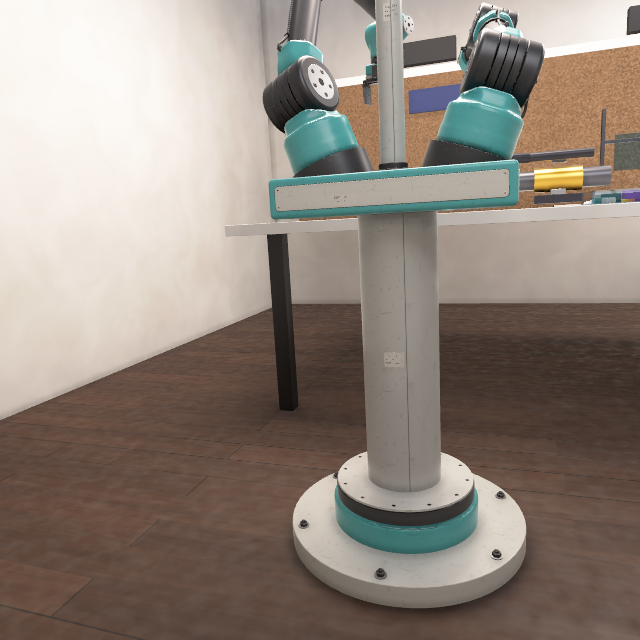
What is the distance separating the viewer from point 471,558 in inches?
42.65

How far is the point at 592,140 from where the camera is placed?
307.7cm

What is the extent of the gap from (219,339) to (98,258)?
1.04 m

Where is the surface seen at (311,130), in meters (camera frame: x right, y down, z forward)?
(-0.018, -0.395, 1.110)

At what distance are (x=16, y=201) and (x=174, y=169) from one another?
1228 mm

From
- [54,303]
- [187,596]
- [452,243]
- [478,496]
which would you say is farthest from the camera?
[452,243]

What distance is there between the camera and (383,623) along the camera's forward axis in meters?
0.98

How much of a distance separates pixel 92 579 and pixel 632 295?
409.7 centimetres

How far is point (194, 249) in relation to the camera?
140.74 inches

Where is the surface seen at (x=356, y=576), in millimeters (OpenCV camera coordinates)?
(72, 505, 1048)

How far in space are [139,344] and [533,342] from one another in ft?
7.33

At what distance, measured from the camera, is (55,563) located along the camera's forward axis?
122.0 cm

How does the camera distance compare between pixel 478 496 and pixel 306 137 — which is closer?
pixel 306 137

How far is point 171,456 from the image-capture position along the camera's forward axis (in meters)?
1.76

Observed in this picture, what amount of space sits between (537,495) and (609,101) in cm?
257.8

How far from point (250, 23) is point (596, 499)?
170.09 inches

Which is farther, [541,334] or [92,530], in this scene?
[541,334]

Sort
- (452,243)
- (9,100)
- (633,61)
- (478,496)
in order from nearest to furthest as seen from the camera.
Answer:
(478,496), (9,100), (633,61), (452,243)

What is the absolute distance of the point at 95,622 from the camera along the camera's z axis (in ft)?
3.37

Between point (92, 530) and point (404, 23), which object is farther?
point (404, 23)

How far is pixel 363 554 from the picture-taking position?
1116 millimetres

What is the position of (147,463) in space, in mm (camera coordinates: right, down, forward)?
(-556, 463, 1717)

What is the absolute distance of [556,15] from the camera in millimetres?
3823
